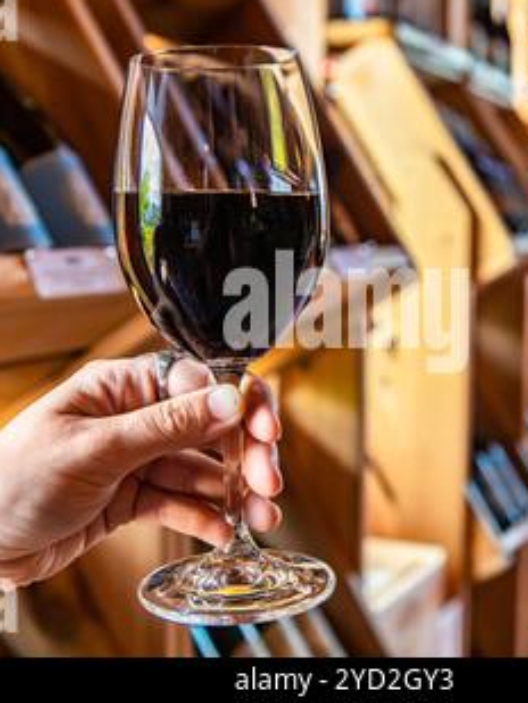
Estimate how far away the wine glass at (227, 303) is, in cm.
57.6
